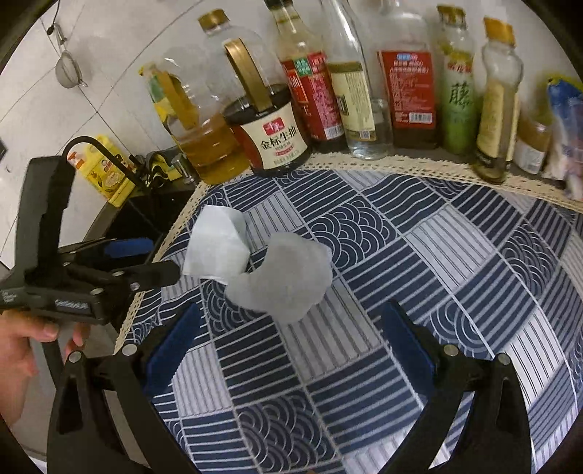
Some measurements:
What's the depth of the surface at 276,148 in this frame?
a: 11 in b: 7 in c: 5 in d: 17 in
a: 11 in
How far is the crumpled grey-white wad @ 284,277 from me, looking through this camera?
a: 4 in b: 6 in c: 2 in d: 3 in
b: 6 in
In terms of depth, which comes first from the camera: the surface at 323,230 or the surface at 373,400?
a: the surface at 323,230 b: the surface at 373,400
b: the surface at 373,400
